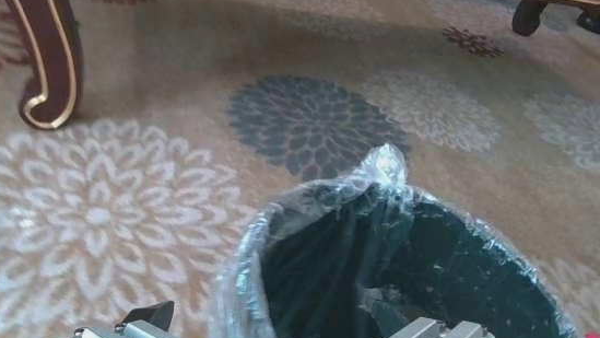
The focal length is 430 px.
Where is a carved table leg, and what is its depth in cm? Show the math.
Location: (526, 19)
Opposite edges: (516, 12), (540, 21)
Size in pixels = sqrt((540 - 516)**2 + (21 - 12)**2) = 26 px
Real size ~ 9.2 cm
Depth = focal length * real size / size in pixels = 430 * 9.2 / 26 = 152.2 cm
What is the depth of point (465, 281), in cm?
32.8
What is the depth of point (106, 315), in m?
0.49
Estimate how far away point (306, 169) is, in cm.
75.2
